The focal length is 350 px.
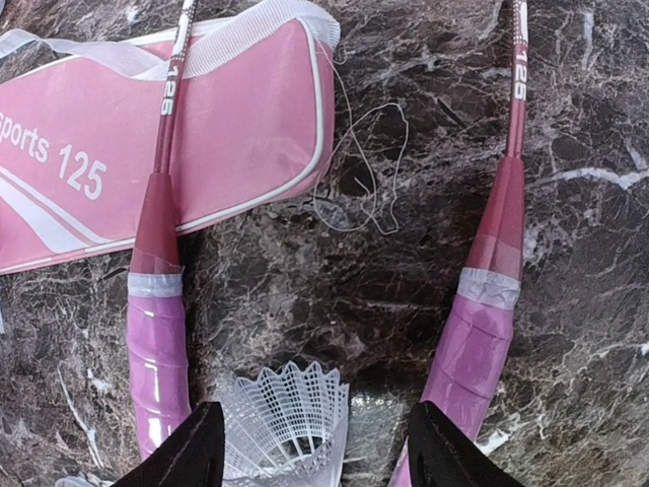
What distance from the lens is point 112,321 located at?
157 mm

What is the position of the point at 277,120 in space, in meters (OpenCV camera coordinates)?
(-0.014, -0.046, 0.124)

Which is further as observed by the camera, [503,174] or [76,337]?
[76,337]

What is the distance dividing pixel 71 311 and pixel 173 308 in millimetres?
88

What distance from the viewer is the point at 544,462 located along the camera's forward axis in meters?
0.12

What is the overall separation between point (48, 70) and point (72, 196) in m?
0.09

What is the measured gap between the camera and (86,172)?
0.15m

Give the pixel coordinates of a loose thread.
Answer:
(365, 162)

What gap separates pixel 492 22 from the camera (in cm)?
12.6

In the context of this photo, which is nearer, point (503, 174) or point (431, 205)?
point (503, 174)

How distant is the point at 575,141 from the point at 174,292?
0.611ft

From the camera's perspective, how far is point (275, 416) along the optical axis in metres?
0.14

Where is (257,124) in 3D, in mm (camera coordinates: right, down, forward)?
(-22, -46, 127)

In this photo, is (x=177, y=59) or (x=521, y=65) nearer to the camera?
(x=521, y=65)

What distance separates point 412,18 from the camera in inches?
5.19

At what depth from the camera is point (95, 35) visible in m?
0.16

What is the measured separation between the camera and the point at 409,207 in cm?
13.4

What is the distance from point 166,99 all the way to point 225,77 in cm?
2.7
